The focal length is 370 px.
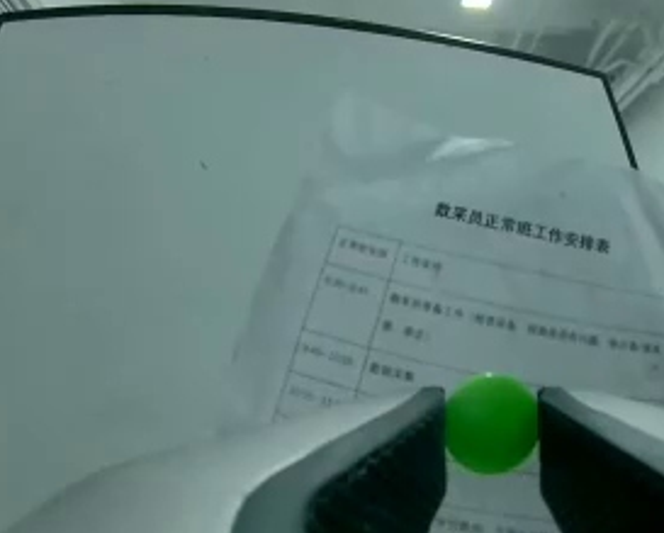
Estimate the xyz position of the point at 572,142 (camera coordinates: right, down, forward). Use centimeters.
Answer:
(40.4, -21.5, 51.4)

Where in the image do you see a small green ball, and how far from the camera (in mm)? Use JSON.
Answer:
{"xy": [490, 419], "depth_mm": 95}

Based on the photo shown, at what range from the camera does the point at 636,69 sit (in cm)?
195.2

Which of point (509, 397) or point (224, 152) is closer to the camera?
point (509, 397)

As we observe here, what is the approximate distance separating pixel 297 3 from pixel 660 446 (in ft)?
10.510

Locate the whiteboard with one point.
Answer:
(127,244)

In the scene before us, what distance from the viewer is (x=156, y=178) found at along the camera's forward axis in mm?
451

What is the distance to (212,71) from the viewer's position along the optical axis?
1.586 ft

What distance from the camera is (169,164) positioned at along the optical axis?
456 mm

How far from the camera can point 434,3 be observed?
91.86 inches

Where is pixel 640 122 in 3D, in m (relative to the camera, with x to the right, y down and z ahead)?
(2.815, -1.346, 2.426)

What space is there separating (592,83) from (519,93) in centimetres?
21.4

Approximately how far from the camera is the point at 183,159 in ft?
1.503

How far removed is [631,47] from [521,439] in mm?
3488

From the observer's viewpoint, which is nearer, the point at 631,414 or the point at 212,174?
the point at 631,414

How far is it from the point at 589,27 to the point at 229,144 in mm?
3268

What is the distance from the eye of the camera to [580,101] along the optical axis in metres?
0.535

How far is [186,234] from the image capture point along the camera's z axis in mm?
442

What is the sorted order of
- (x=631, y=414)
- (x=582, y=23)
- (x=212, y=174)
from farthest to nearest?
(x=582, y=23)
(x=212, y=174)
(x=631, y=414)
